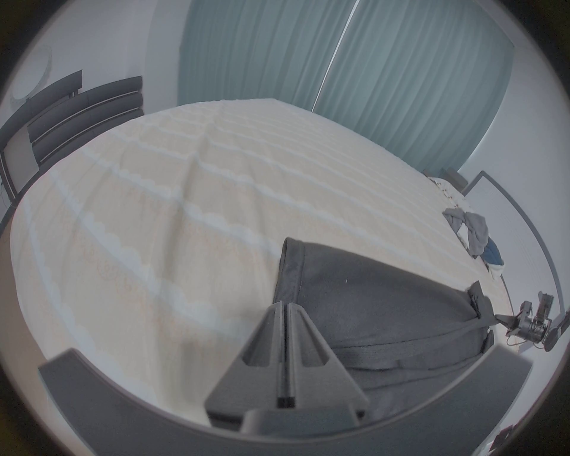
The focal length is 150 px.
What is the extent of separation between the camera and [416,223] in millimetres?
286

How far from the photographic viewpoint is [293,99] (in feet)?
3.970

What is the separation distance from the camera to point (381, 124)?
114.0cm

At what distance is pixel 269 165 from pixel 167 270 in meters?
0.202

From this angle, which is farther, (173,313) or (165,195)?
(165,195)

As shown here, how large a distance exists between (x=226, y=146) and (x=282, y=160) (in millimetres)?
101

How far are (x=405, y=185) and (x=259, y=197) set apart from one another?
55.0 centimetres

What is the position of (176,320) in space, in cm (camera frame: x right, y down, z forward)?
(-7.1, 6.1, 7.9)

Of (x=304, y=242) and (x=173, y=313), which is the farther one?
(x=304, y=242)

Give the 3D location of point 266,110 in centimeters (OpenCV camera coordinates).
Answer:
(-7.3, -48.4, 53.9)

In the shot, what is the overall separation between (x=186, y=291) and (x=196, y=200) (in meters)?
0.094

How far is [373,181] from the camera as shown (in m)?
0.343

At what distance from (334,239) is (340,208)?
0.064 meters

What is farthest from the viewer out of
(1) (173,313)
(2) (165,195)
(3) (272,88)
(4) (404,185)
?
(3) (272,88)

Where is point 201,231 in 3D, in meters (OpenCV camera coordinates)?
(-0.074, 0.003, 0.128)

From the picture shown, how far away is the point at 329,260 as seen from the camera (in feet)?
0.447

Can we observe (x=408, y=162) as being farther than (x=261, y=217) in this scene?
Yes

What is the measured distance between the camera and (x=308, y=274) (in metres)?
0.124

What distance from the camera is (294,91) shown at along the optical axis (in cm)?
115.2

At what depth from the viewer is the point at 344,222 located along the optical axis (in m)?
0.199

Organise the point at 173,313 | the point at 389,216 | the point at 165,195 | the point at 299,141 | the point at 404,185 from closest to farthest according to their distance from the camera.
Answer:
the point at 173,313
the point at 165,195
the point at 389,216
the point at 299,141
the point at 404,185

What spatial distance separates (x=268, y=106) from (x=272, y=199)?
27.96 inches

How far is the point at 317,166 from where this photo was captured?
288 millimetres
